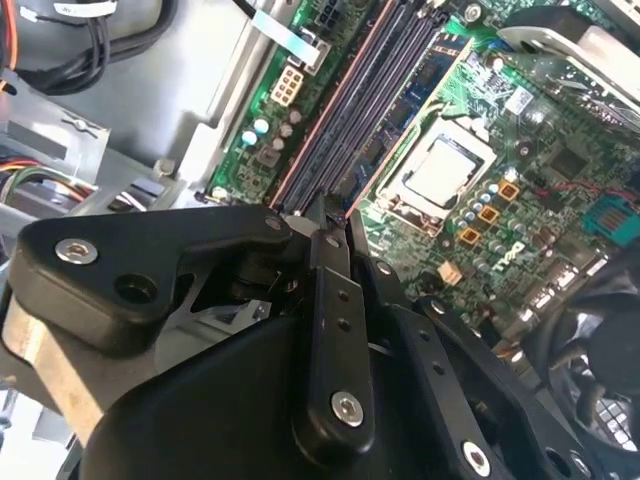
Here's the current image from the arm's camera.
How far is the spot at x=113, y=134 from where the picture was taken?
9.7 in.
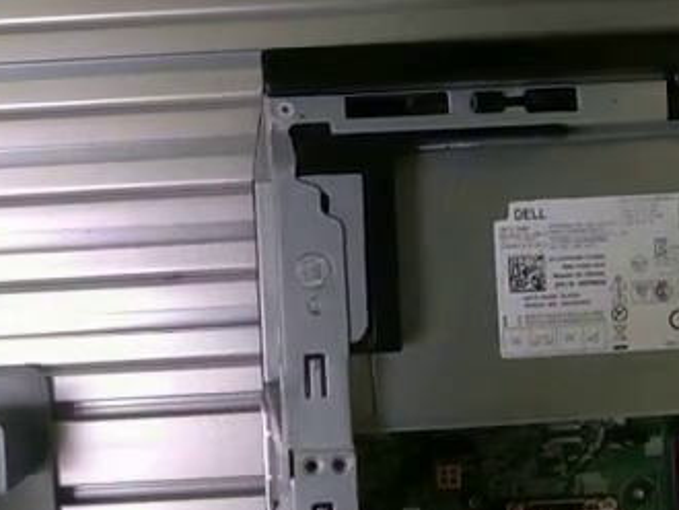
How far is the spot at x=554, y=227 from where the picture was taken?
9.1 in.
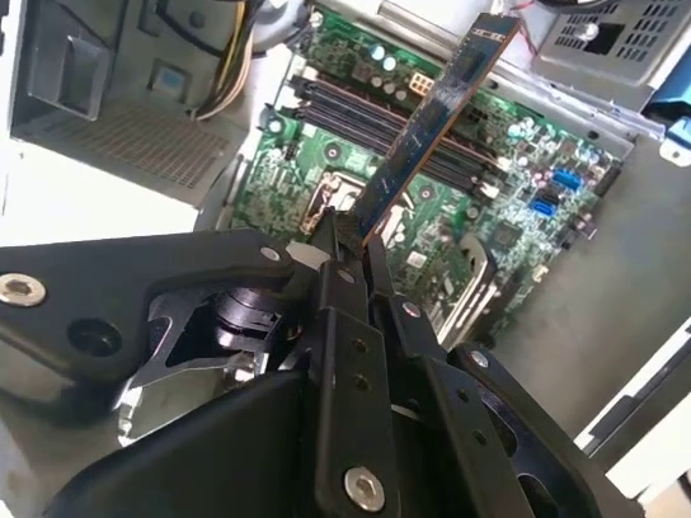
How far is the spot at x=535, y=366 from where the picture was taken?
14.9 in.
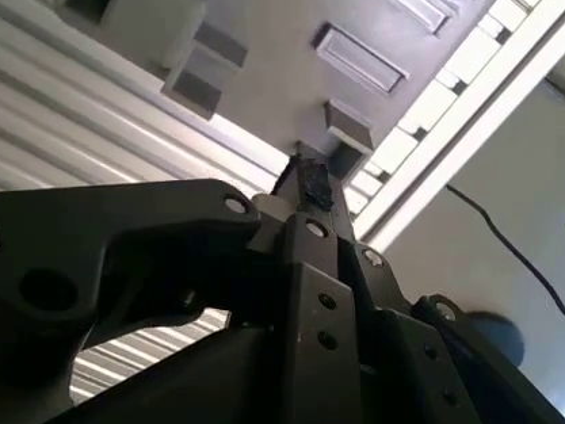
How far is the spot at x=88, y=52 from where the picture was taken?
13.3 in.
